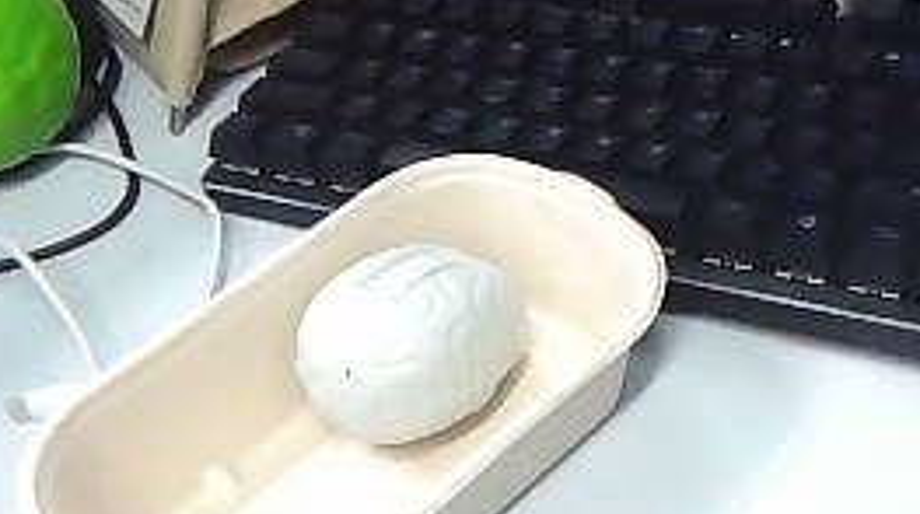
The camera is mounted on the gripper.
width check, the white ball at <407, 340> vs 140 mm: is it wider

No.

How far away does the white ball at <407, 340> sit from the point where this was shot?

About 45.5 cm from the camera.

